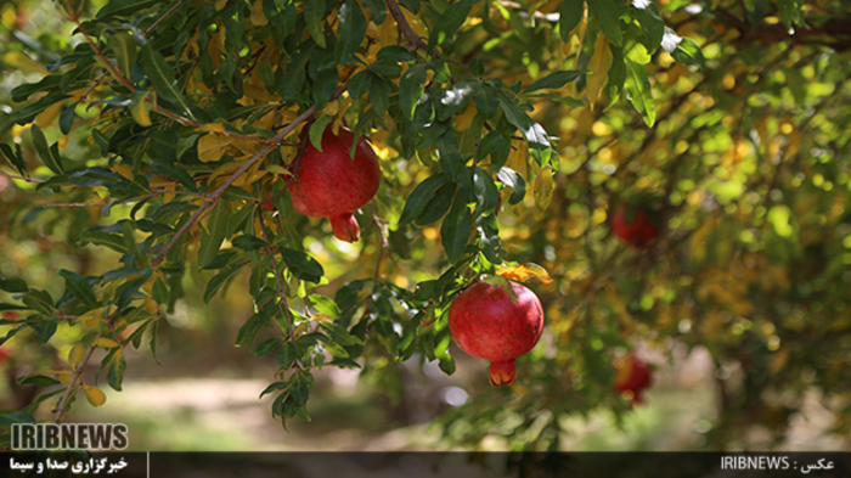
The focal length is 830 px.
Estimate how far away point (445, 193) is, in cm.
67.2
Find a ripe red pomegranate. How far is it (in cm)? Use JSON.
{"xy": [336, 181], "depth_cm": 71.5}
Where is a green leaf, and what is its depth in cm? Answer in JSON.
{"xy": [162, 77], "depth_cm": 62.3}
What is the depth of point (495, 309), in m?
0.692
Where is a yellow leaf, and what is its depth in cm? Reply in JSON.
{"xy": [598, 68], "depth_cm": 81.0}
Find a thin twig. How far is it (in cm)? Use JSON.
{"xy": [236, 176], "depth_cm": 65.7}
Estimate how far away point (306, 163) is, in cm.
72.1
